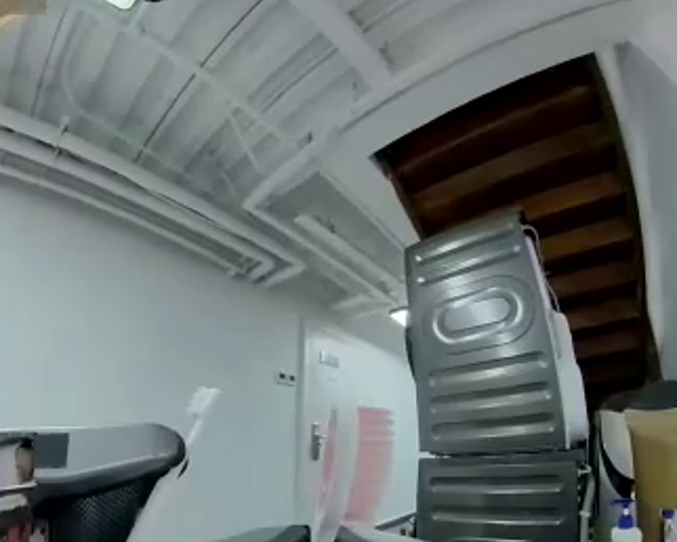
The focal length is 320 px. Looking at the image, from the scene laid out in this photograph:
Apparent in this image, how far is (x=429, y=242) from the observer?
130.2 centimetres

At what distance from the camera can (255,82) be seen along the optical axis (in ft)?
5.419

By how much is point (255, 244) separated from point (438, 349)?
5.378 feet

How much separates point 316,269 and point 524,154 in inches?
69.51

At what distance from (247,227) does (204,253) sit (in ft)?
1.273

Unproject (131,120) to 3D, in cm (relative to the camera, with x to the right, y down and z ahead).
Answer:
(-117.8, -95.7, 170.2)

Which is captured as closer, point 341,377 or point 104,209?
point 104,209

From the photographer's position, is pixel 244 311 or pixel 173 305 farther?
pixel 244 311

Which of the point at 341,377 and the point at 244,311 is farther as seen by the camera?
the point at 341,377

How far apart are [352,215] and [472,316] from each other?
161.4 centimetres

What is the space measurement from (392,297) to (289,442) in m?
1.665

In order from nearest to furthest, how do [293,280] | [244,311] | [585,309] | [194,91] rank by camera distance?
[194,91] < [585,309] < [244,311] < [293,280]

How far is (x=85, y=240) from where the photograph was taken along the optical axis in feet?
5.566

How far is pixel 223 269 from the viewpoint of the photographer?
8.046 ft

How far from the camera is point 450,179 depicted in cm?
192.7

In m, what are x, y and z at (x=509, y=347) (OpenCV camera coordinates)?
(0.548, 0.218, 0.931)

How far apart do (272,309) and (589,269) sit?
2.368 meters

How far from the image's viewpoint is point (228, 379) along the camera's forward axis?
2086 mm

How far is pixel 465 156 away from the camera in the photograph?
5.930ft

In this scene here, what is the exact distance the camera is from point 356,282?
2.937m

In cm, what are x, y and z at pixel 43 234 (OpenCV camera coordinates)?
(-170.2, -33.5, 150.4)

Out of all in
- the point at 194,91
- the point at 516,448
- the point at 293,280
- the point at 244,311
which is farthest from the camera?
the point at 293,280

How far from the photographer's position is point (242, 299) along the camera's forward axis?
2.478 meters
